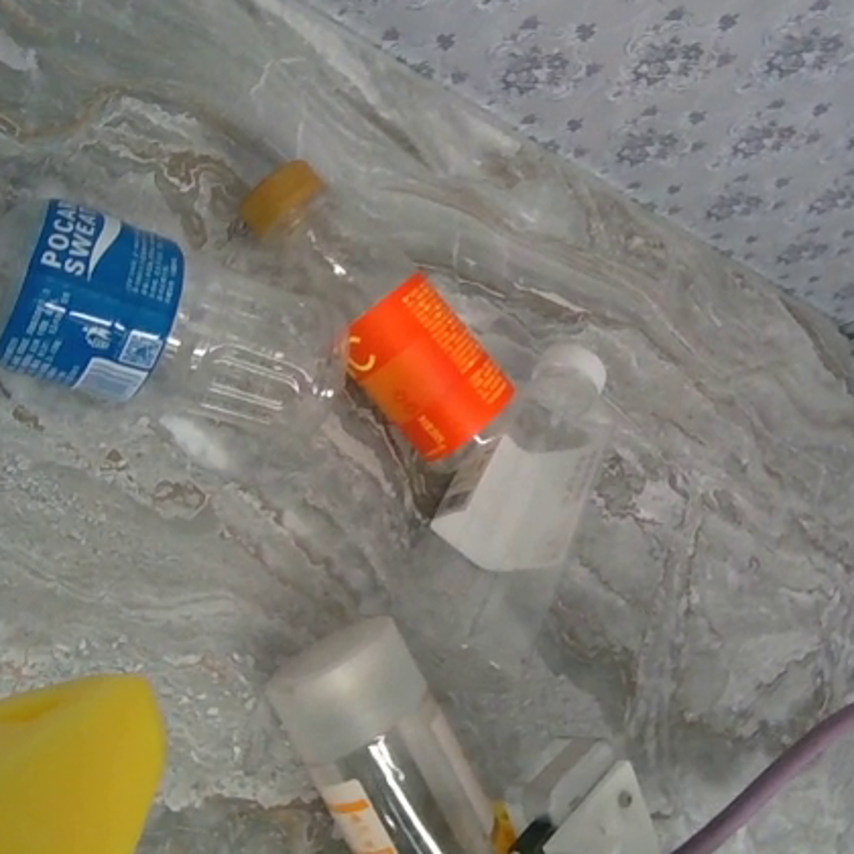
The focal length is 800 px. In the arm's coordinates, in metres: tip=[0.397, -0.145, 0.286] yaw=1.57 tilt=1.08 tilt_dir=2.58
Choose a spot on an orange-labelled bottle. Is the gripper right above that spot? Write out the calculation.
Orange-labelled bottle: pixel (423, 364)
Going straight down, the gripper lands at: (6, 741)
Gap right in the image ≈ 0.118 m
Gap up in the image ≈ 0.163 m
Image right, in the arm's axes = (cos(yaw), sin(yaw)) = (cos(1.57), sin(1.57)) = (0.001, 1.000)
Image up, in the arm's axes = (-sin(yaw), cos(yaw)) = (-1.000, 0.001)
Move = gap right × image right + gap up × image up = 0.118 × (0.001, 1.000) + 0.163 × (-1.000, 0.001) = (-0.163, 0.118) m
New position = tip + move = (0.397, -0.145) + (-0.163, 0.118) = (0.234, -0.027) m
Length of the move = √((-0.163)² + 0.118²) = 0.201 m
Lined up (within 0.02 m)? 0.201 ≥ 0.02, so no
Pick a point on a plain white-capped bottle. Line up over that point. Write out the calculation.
Plain white-capped bottle: pixel (525, 472)
Going straight down, the gripper lands at: (6, 741)
Gap right in the image ≈ 0.203 m
Gap up in the image ≈ 0.138 m
Image right, in the arm's axes = (cos(yaw), sin(yaw)) = (cos(1.57), sin(1.57)) = (0.001, 1.000)
Image up, in the arm's axes = (-sin(yaw), cos(yaw)) = (-1.000, 0.001)
Move = gap right × image right + gap up × image up = 0.203 × (0.001, 1.000) + 0.138 × (-1.000, 0.001) = (-0.138, 0.203) m
New position = tip + move = (0.397, -0.145) + (-0.138, 0.203) = (0.259, 0.058) m
Length of the move = √((-0.138)² + 0.203²) = 0.245 m
Lined up before moving (within 0.02 m)? 0.245 ≥ 0.02, so no
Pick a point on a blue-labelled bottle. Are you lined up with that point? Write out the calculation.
Blue-labelled bottle: pixel (88, 310)
Going straight down, the gripper lands at: (6, 741)
Gap right in the image ≈ -0.020 m (measured in the arm's xy plane; from this camera angle, the point appears right of the landing spot)
Gap up in the image ≈ 0.133 m
Image right, in the arm's axes = (cos(yaw), sin(yaw)) = (cos(1.57), sin(1.57)) = (0.001, 1.000)
Image up, in the arm's axes = (-sin(yaw), cos(yaw)) = (-1.000, 0.001)
Move = gap right × image right + gap up × image up = -0.020 × (0.001, 1.000) + 0.133 × (-1.000, 0.001) = (-0.133, -0.020) m
New position = tip + move = (0.397, -0.145) + (-0.133, -0.020) = (0.264, -0.165) m
Length of the move = √((-0.133)² + (-0.020)²) = 0.134 m
Lined up (within 0.02 m)? 0.134 ≥ 0.02, so no
